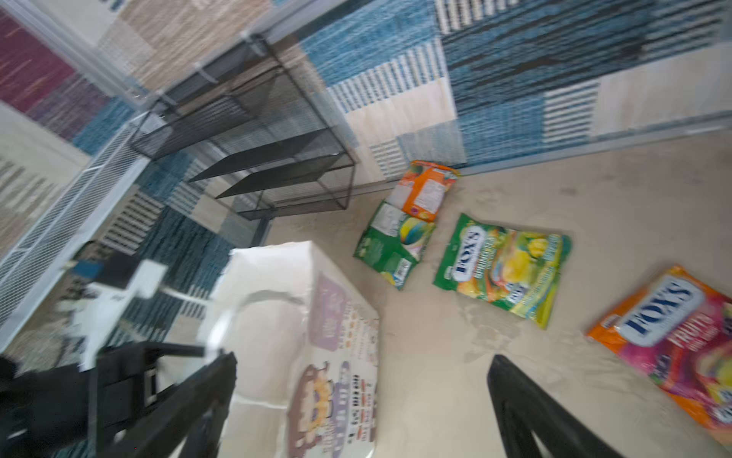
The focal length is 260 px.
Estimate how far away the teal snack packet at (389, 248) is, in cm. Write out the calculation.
True span: about 12.2 cm
Edge pixels: (376, 271), (409, 216)
Span in the image = sqrt((409 - 376)^2 + (271 - 216)^2) = 64 px
Distance = focal length * true span / span in the image = 260 * 12.2 / 64 = 49.6 cm
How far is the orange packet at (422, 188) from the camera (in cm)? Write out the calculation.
True span: about 12.3 cm
Edge pixels: (407, 214), (437, 163)
Span in the image = sqrt((437 - 407)^2 + (214 - 163)^2) = 59 px
Distance = focal length * true span / span in the image = 260 * 12.3 / 59 = 54.2 cm
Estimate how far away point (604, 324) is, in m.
0.32
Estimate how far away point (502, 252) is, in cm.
40.7
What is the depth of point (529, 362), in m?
0.35
